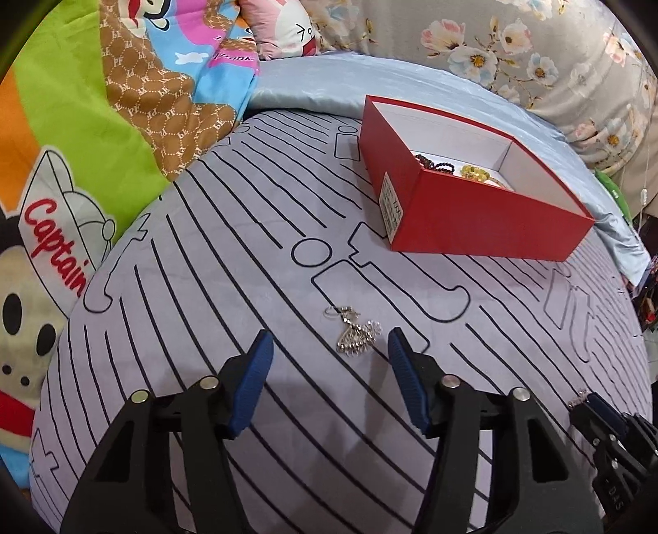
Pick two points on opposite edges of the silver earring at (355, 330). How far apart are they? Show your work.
Actual size ~ 2.7 cm
Edges: (347, 306), (363, 352)
Size in the image = sqrt((363 - 347)**2 + (352 - 306)**2) = 49 px
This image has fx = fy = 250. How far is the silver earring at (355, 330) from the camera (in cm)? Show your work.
Depth = focal length * actual size / size in the image = 250 * 2.7 / 49 = 13.8 cm
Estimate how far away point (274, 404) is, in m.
0.10
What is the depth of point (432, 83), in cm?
60.7
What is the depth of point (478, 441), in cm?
4.6
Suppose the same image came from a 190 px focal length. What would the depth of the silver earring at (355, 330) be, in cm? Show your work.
Depth = focal length * actual size / size in the image = 190 * 2.7 / 49 = 10.5 cm
